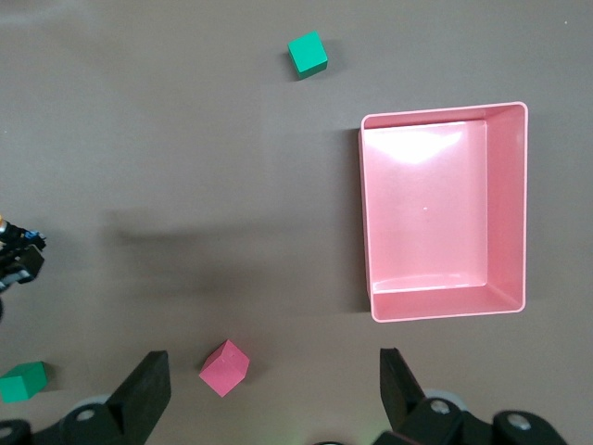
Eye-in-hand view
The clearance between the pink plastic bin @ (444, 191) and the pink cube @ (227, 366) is 24.6 centimeters.
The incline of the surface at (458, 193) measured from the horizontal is 0°.
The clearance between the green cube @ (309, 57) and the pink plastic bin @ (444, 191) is 10.4 centimeters.
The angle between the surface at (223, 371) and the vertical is 89°.
